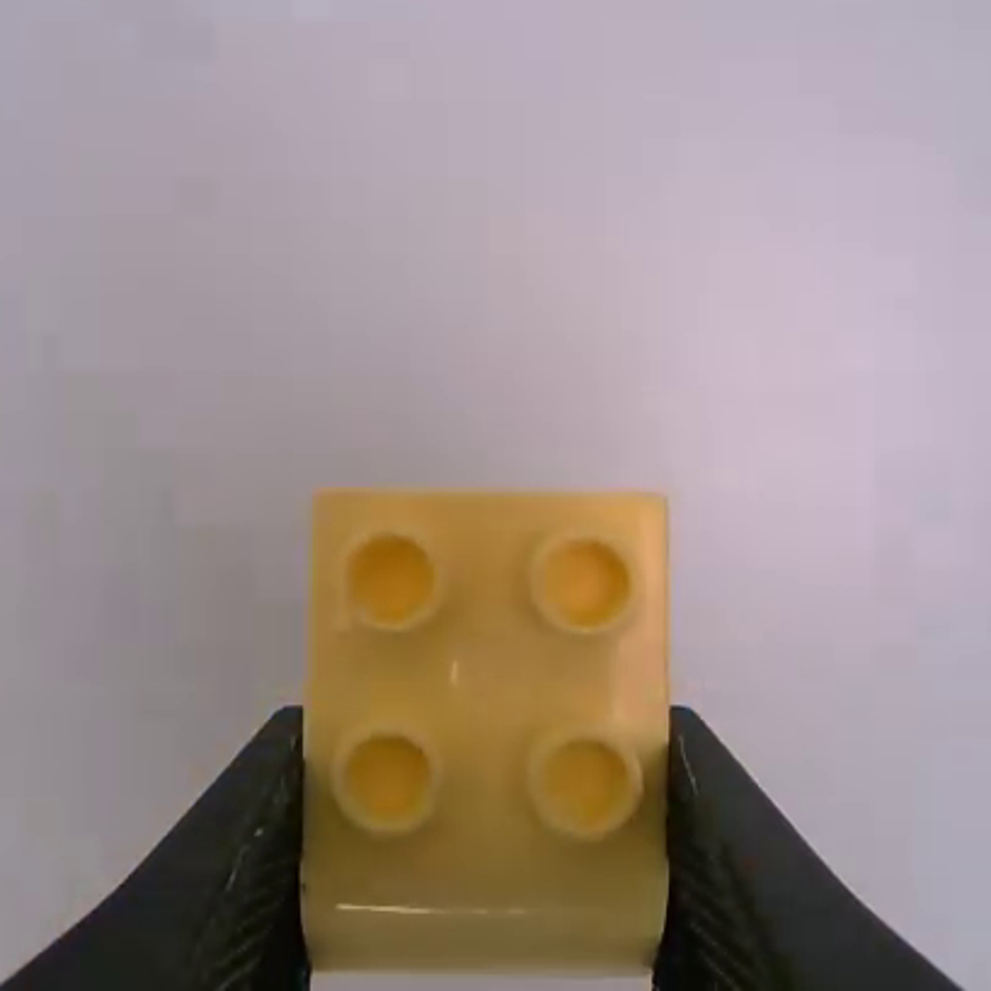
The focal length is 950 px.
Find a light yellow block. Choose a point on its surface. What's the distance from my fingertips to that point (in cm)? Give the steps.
Where the fingertips would meet: pixel (474, 762), depth ≈ 9.5 cm
Light yellow block: pixel (488, 628), depth ≈ 8.3 cm
Forward = object depth - fingertip depth = 8.3 - 9.5 = -1.2 cm
Right of the fingertips ≈ 0.1 cm
Down from the fingertips ≈ -1.6 cm
Distance = √(forward² + right² + down²) = √((-1.2)² + 0.1² + (-1.6)²) = 2.0 cm
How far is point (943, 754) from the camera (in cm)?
18.1
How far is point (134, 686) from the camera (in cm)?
19.5
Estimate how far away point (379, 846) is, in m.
0.08
